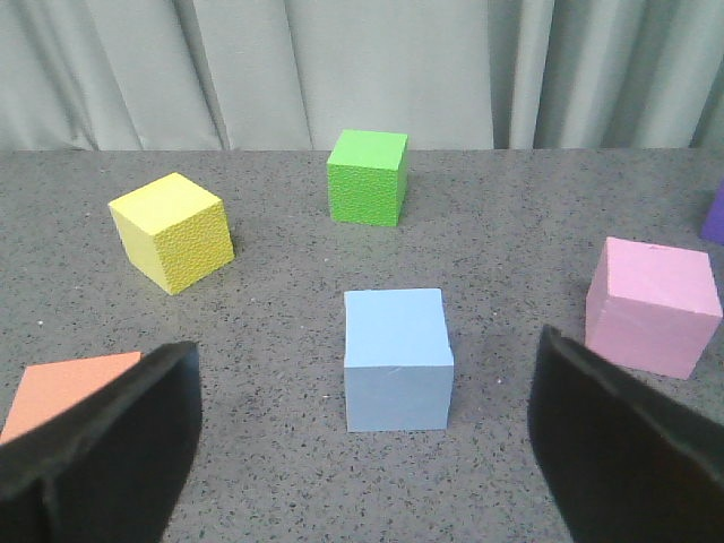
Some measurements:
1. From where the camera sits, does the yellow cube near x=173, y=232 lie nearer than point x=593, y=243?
Yes.
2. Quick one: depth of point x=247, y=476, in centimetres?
31.4 cm.
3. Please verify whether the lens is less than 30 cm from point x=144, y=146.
No.
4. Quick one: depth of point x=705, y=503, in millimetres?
64 mm.
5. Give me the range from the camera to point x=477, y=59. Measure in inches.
21.3 in.
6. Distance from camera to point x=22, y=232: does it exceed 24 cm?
Yes.
